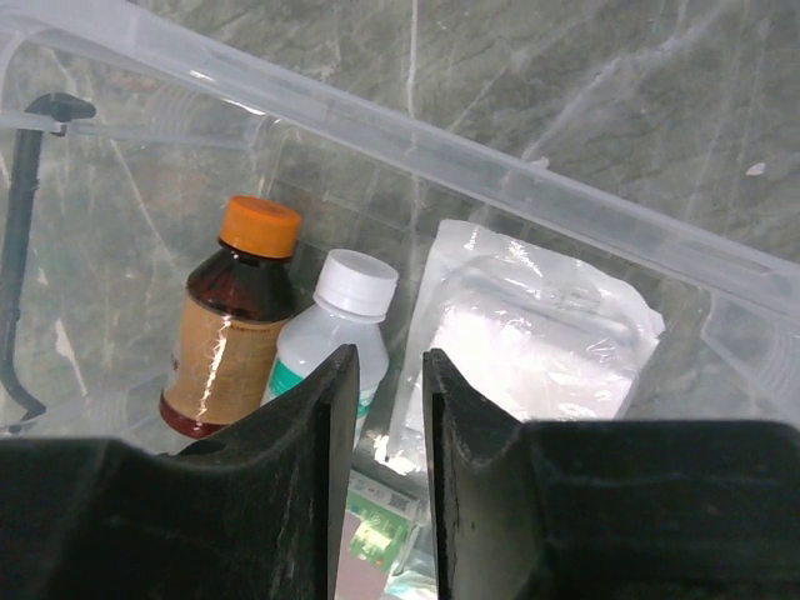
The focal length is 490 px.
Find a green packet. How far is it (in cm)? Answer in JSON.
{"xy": [384, 511], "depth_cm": 22.2}
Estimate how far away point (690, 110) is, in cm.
17.6
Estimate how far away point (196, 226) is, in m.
0.23
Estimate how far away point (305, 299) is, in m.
0.23
